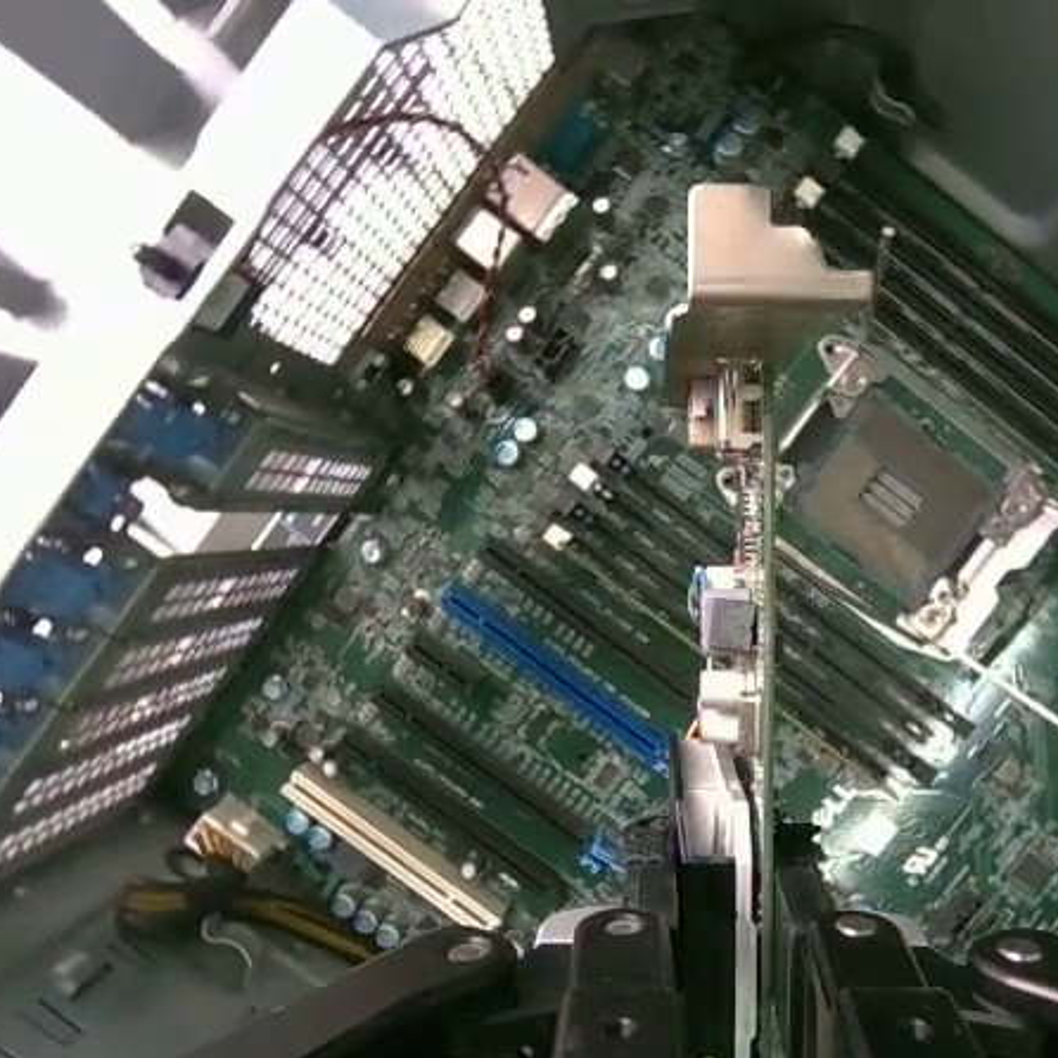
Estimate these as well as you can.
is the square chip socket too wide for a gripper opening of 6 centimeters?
no
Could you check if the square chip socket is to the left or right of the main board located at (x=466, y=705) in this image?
right
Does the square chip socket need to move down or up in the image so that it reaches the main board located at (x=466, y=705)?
down
